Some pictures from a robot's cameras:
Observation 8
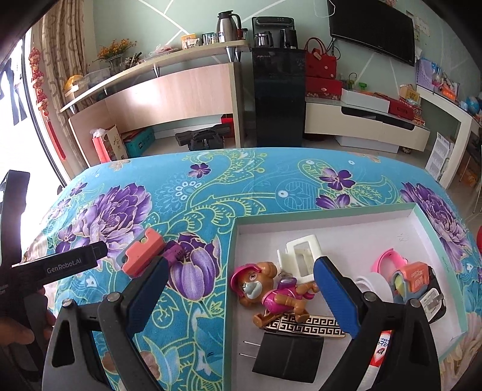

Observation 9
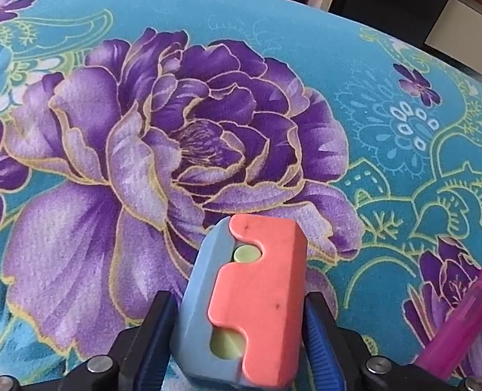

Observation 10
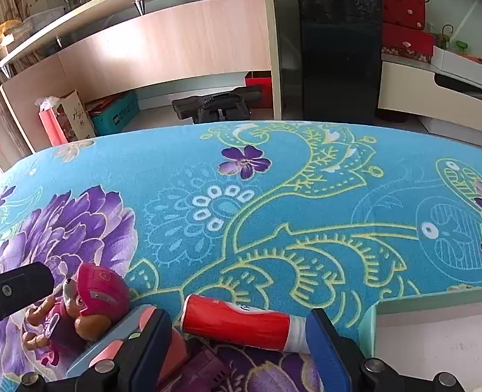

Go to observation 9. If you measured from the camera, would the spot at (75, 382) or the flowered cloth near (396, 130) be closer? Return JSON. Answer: {"result": "spot at (75, 382)"}
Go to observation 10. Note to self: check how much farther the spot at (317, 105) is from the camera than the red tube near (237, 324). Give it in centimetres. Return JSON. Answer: {"result_cm": 96.9}
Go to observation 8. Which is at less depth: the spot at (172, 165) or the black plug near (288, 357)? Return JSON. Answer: {"result": "black plug near (288, 357)"}
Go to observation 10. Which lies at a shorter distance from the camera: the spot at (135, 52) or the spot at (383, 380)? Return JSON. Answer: {"result": "spot at (383, 380)"}
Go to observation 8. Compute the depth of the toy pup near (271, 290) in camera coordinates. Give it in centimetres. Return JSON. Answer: {"result_cm": 14.5}
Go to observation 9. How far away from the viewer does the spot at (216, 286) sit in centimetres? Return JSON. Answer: {"result_cm": 11.1}
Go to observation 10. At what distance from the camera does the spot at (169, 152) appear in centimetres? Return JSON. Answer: {"result_cm": 25.8}
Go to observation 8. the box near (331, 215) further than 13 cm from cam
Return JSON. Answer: {"result": true}
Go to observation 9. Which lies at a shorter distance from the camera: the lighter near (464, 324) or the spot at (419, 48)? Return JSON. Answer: {"result": "lighter near (464, 324)"}
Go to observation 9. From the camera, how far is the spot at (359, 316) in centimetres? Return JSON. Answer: {"result_cm": 14.1}
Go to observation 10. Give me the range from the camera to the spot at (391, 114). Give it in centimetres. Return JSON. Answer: {"result_cm": 114.0}
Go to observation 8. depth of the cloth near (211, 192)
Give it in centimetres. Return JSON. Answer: {"result_cm": 28.7}
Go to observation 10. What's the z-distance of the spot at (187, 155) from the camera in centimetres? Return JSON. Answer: {"result_cm": 24.8}
